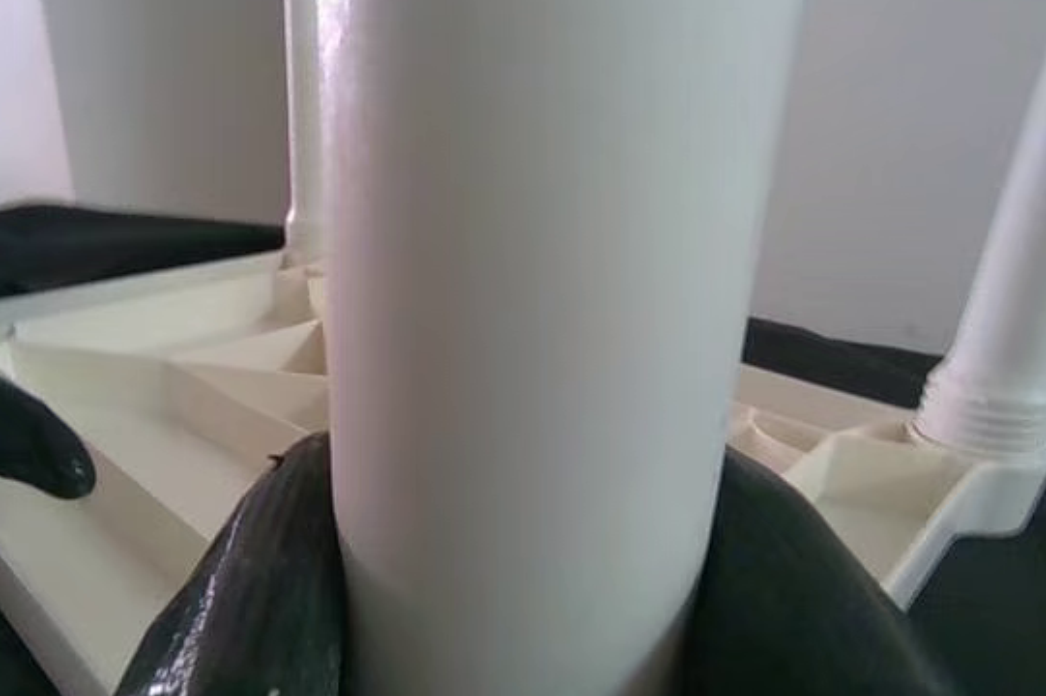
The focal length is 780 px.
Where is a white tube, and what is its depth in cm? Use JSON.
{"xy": [553, 113], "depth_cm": 5.3}
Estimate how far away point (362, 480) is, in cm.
6.5
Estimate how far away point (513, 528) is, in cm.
6.0
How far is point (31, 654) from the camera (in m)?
0.23
